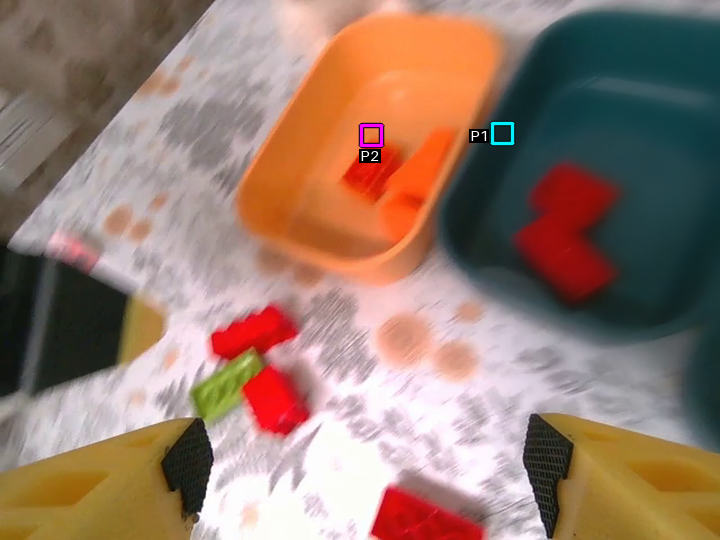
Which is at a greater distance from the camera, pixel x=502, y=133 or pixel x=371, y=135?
pixel x=371, y=135
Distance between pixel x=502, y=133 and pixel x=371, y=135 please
approx. 13.7 centimetres
